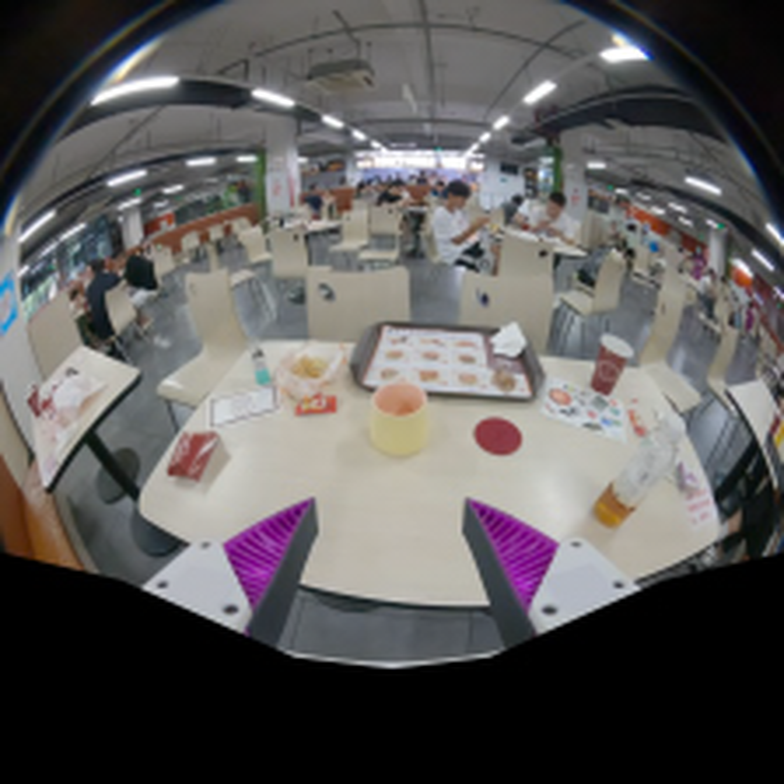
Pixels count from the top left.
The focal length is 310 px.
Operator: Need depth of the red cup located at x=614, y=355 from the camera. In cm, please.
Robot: Approx. 54 cm.
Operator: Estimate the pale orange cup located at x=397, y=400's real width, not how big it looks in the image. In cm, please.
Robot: Approx. 8 cm.
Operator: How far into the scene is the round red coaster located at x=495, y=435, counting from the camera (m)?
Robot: Approx. 0.52 m.
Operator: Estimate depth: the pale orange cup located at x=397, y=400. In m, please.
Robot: Approx. 0.52 m.
